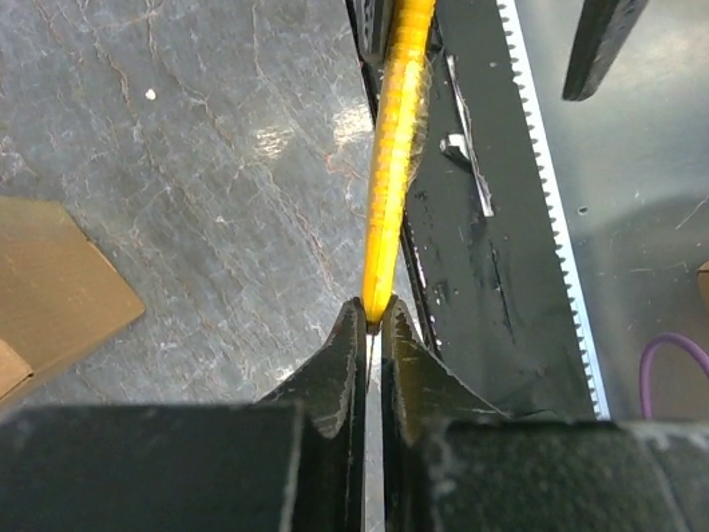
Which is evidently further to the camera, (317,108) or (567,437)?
(317,108)

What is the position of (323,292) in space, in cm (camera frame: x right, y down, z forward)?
(-2.3, 1.9, 38.8)

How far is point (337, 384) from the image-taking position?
0.295 feet

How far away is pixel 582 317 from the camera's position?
0.416 m

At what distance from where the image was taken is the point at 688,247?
43.0 centimetres

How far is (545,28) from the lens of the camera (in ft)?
1.335

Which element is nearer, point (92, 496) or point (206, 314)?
point (92, 496)

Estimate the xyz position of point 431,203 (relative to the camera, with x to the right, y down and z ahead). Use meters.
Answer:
(0.059, -0.047, 0.397)

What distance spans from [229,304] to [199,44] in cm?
18.5

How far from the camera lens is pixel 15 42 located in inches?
13.91

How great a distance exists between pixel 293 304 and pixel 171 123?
15.3 cm

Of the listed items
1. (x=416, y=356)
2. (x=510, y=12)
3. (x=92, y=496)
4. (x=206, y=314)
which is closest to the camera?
(x=92, y=496)

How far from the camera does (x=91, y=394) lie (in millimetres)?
366

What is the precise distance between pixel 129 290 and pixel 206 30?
0.190 meters

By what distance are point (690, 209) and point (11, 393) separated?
0.482 m

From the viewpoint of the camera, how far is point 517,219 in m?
0.405

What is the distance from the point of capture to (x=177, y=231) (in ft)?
1.219

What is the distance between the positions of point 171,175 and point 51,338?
0.570ft

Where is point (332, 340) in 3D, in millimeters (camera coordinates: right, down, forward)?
(-5, 16, 115)

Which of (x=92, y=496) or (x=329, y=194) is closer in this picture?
(x=92, y=496)

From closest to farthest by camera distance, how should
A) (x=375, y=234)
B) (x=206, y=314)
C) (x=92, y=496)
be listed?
(x=92, y=496) → (x=375, y=234) → (x=206, y=314)

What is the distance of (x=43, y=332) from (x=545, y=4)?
0.412m

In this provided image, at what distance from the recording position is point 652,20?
1.380ft
